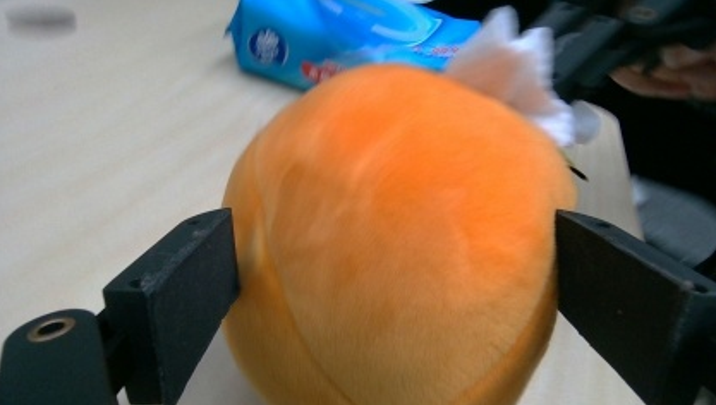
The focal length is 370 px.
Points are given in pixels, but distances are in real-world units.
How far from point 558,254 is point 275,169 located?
0.232 feet

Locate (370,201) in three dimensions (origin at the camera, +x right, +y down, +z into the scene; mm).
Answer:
(3, 0, 82)

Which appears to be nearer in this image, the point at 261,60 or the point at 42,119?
the point at 42,119

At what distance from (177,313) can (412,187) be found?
0.052m

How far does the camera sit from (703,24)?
13.3cm

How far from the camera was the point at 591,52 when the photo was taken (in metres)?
0.125

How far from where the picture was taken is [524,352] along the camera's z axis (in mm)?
79

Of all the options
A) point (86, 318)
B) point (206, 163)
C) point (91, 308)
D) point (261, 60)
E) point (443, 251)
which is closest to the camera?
point (86, 318)

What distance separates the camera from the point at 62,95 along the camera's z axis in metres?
0.257

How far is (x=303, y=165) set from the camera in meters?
0.088

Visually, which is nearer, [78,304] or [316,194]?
[316,194]

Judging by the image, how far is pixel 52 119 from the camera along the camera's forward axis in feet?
0.778

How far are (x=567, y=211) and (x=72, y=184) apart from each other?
0.236 metres

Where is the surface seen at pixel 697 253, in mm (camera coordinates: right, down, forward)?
(1186, 177, 1294)

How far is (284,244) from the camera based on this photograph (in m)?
0.085

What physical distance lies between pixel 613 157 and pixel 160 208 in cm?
36.7

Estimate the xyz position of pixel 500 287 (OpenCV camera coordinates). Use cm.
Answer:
(3.0, 1.8, 7.9)

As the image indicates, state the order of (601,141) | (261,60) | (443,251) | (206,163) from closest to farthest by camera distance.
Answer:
(443,251) → (206,163) → (261,60) → (601,141)

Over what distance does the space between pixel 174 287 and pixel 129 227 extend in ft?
0.501

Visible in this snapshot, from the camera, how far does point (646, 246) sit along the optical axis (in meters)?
0.070

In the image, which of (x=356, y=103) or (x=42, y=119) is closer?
(x=356, y=103)

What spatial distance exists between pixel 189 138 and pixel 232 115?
0.129 ft

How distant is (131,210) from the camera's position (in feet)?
0.646
